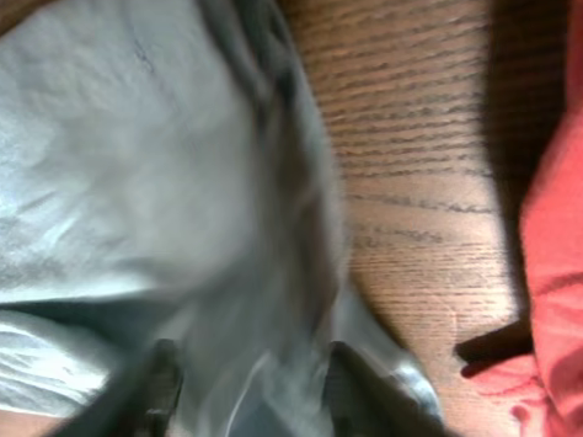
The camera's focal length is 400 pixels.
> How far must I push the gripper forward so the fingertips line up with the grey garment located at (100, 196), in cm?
4.1 cm
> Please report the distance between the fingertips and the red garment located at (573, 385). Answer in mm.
83 mm
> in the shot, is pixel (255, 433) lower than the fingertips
yes
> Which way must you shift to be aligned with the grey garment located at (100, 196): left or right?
left
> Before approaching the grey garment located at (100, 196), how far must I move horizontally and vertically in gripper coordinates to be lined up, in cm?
left by 4.5 cm, up by 2.6 cm
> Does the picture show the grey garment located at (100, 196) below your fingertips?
no
